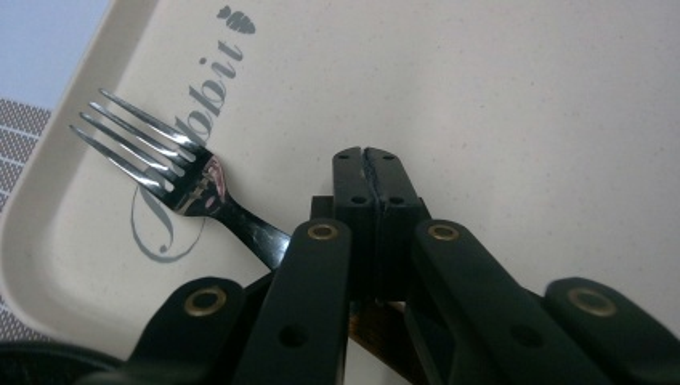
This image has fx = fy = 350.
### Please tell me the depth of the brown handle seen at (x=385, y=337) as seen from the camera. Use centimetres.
8.4 cm

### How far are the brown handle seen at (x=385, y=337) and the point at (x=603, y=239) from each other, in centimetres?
6.5 cm

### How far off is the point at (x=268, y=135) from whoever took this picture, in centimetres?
12.1 cm

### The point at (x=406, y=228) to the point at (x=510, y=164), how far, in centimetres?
4.5 cm

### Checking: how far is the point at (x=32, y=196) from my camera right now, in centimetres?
12.3 cm

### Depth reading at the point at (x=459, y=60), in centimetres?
11.5 cm

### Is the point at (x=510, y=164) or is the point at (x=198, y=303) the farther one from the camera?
the point at (x=510, y=164)

